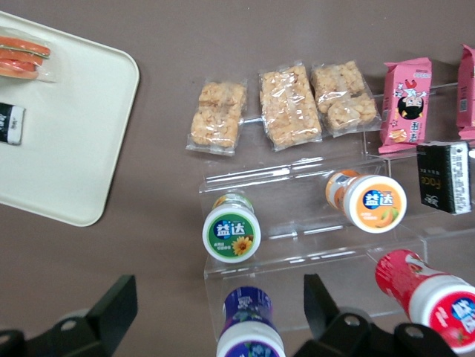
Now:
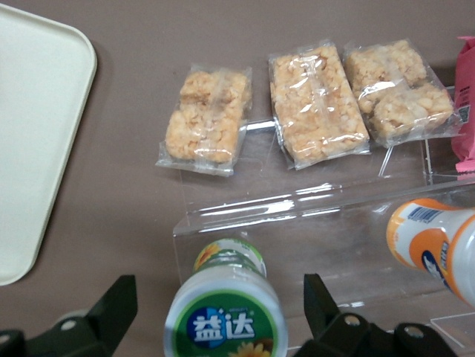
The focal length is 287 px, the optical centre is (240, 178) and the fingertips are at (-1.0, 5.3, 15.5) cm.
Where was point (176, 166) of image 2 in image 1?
[198, 150]
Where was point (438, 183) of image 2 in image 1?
[369, 159]
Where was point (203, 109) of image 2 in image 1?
[215, 111]
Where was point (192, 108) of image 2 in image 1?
[207, 111]
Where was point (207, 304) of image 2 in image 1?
[222, 219]
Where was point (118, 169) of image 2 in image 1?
[156, 150]
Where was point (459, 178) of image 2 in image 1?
[380, 156]
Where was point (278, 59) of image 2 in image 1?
[265, 75]
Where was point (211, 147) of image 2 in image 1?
[221, 137]
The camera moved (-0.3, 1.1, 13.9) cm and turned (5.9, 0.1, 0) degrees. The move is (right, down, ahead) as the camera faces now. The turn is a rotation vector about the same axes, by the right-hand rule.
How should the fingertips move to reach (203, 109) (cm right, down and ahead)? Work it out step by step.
In image 1: (215, 111)
Lens distortion: small
Corrected for the turn = (215, 111) rotated by (-5.9, -0.1, 0) degrees = (215, 142)
Disparity in y = 142 − 109 = 33 px
Pixels from centre = 142 − 178 = -36 px
Depth = (focal length × move down − pixels from centre × move ahead) / disparity = (287 × 1.1 − (-36) × 13.9) / 33 = (315.7 − (-500.4)) / 33 = 816.1 / 33 = 24.7 cm
Right of the camera = (x − centre x) × depth / focal length = (203 − 240) × 24.7 / 287 = -3.2 cm
Down from the camera = (y − centre y) × depth / focal length = (109 − 178) × 24.7 / 287 = -5.9 cm
Offset = (right, down, depth) − fingertips = (-3.2, -5.9, 24.7) − (-1.0, 5.3, 15.5) = (-2.2, -11.2, 9.2) cm
Is that point where the fingertips would close? no
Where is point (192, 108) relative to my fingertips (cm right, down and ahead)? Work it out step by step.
In image 1: (207, 111)
Lens distortion: small
Corrected for the turn = (207, 111) rotated by (-5.9, -0.1, 0) degrees = (207, 142)
Disparity in y = 142 − 108 = 34 px
Pixels from centre = 142 − 178 = -36 px
Depth = (focal length × move down − pixels from centre × move ahead) / disparity = (287 × 1.1 − (-36) × 13.9) / 34 = (315.7 − (-500.4)) / 34 = 816.1 / 34 = 24.0 cm
Right of the camera = (x − centre x) × depth / focal length = (192 − 240) × 24.0 / 287 = -4.0 cm
Down from the camera = (y − centre y) × depth / focal length = (108 − 178) × 24.0 / 287 = -5.9 cm
Offset = (right, down, depth) − fingertips = (-4.0, -5.9, 24.0) − (-1.0, 5.3, 15.5) = (-3.0, -11.2, 8.5) cm
Is that point where the fingertips would close? no
